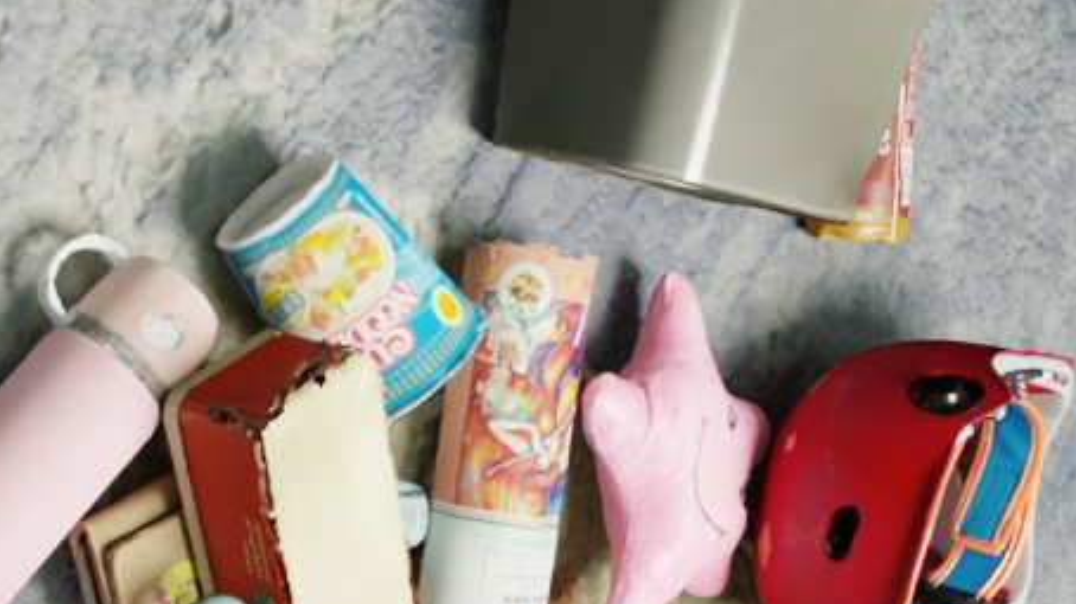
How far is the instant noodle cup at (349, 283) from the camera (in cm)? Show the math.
Opposite edges: (254, 190), (441, 388)
Real size ≈ 13.0 cm
Size in pixels = √((441 - 254)² + (388 - 190)²) = 272 px
Focal length ≈ 2170 px
Depth = focal length · real size / size in pixels = 2170 · 13.0 / 272 = 103.7 cm
